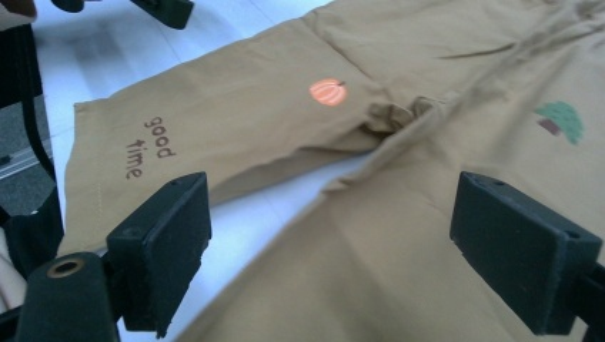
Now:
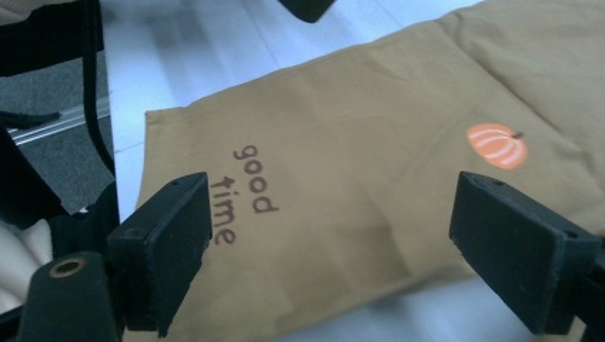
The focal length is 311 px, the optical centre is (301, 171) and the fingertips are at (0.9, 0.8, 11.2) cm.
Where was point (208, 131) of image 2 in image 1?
[124, 112]
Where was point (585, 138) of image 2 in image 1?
[384, 80]
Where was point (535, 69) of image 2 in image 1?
[361, 41]
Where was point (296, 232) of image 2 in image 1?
[187, 166]
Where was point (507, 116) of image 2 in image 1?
[338, 73]
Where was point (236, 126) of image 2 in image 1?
[145, 106]
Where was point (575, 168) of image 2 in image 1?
[377, 99]
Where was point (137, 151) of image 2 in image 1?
[69, 134]
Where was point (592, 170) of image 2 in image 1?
[388, 99]
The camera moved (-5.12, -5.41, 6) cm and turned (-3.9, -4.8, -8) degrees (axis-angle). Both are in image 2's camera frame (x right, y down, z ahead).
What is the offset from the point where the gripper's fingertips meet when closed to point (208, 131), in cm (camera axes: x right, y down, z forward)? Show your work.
Match in image 1: (124, 112)
Lens distortion: small
Corrected for the turn = (124, 112) rotated by (3.9, 4.8, 8) degrees = (165, 71)
Parallax in y = 71 - 131 = -60 px
Pixels from centre = 71 - 171 = -100 px
Depth = (focal length * move down - pixels from centre * move ahead) / parallax = (311 * (-5.41) - (-100) * 6) / (-60) = (-1682.51 - (-600)) / (-60) = -1082.51 / (-60) = 18.0 cm
Right of the camera = (x - centre x) * depth / focal length = (208 - 301) * 18.0 / 311 = -5.4 cm
Down from the camera = (y - centre y) * depth / focal length = (131 - 171) * 18.0 / 311 = -2.3 cm
Offset = (right, down, depth) - fingertips = (-5.4, -2.3, 18.0) - (0.9, 0.8, 11.2) = (-6.3, -3.1, 6.8) cm
If I closed now, would that point be between the fingertips? no
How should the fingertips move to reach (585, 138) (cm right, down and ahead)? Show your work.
Match in image 1: (384, 80)
Lens distortion: small
Corrected for the turn = (384, 80) rotated by (3.9, 4.8, 8) degrees = (429, 69)
Parallax in x = 429 - 585 = -156 px
Pixels from centre = 429 - 301 = 128 px
Depth = (focal length * move right - pixels from centre * move ahead) / parallax = (311 * (-5.12) - 128 * 6) / (-156) = (-1592.32 - 768) / (-156) = -2360.32 / (-156) = 15.1 cm
Right of the camera ~ 14.0 cm
Down from the camera ~ -1.6 cm
Offset = (right, down, depth) - fingertips = (14.0, -1.6, 15.1) - (0.9, 0.8, 11.2) = (13.1, -2.4, 3.9) cm
If I closed now, would that point be between the fingertips? no
